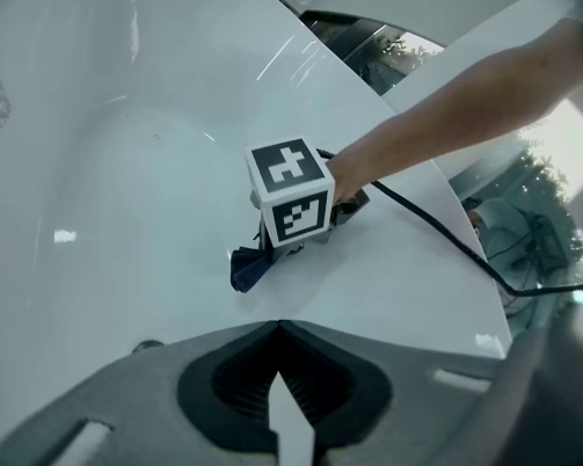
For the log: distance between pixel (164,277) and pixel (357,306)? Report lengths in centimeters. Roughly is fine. Just about 34 cm.
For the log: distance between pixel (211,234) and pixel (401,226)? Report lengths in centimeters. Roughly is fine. Just about 37 cm.
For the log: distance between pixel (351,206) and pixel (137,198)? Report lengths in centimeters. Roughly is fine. Just about 41 cm.
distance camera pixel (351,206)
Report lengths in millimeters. Somewhere near 239 mm.
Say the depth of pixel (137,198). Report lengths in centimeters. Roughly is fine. Around 29 cm.
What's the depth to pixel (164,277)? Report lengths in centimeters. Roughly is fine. 27 cm or so.
